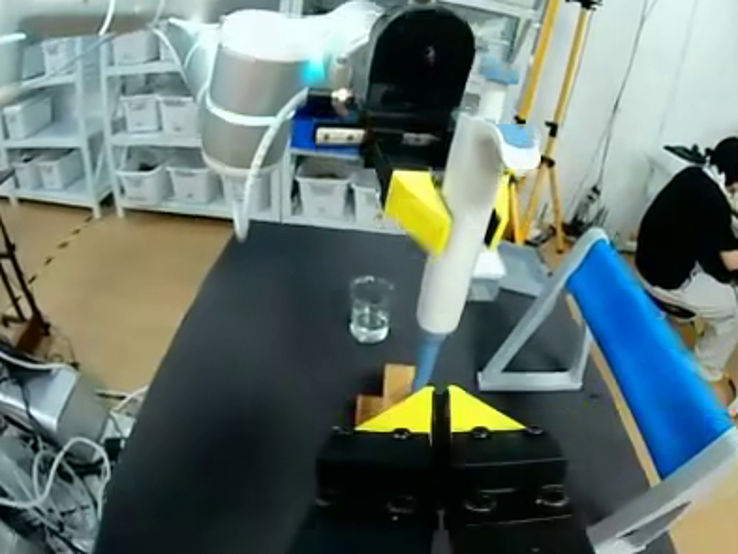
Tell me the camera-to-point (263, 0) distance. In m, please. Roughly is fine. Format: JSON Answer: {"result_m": 1.8}
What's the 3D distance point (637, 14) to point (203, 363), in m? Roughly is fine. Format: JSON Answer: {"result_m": 2.8}
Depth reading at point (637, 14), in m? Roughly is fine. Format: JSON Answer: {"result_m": 1.6}
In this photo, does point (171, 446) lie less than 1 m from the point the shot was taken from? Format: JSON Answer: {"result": true}
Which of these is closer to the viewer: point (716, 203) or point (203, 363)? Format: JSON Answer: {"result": "point (203, 363)"}
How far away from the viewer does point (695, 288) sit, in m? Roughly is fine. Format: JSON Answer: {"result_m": 1.2}
